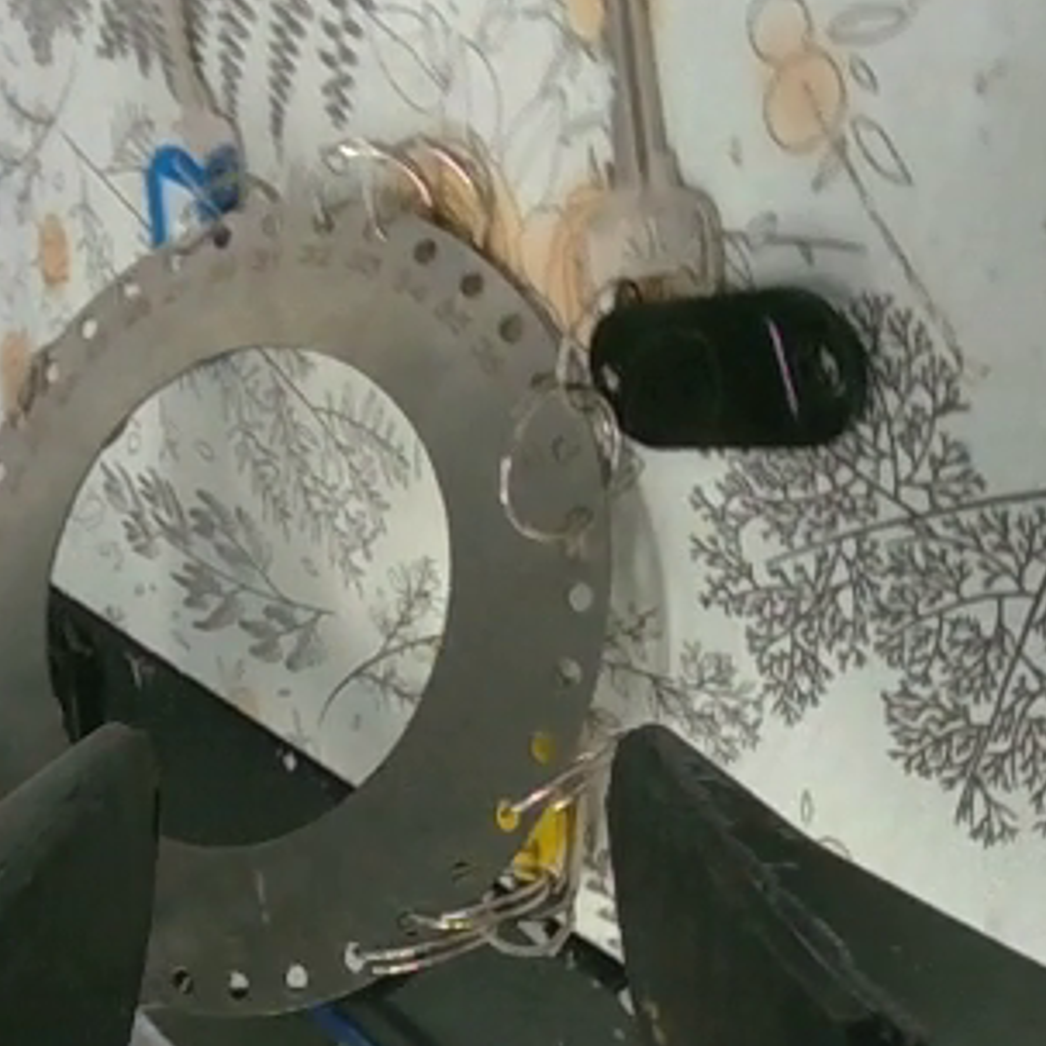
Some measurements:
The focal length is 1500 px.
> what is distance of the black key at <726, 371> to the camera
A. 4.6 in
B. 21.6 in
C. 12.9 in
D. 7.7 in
D
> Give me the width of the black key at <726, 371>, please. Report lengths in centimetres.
2.0 cm.
